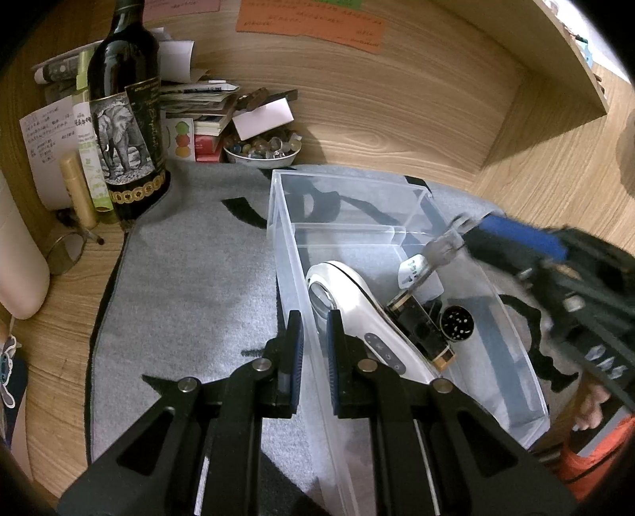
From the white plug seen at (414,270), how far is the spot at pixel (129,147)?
10.7 in

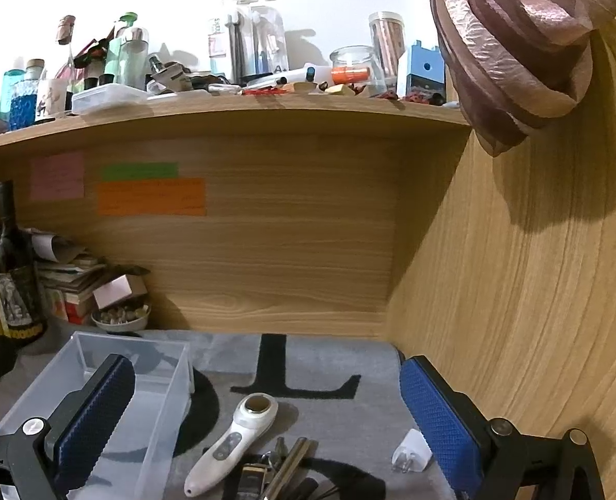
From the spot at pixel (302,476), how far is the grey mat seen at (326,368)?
7.6 in

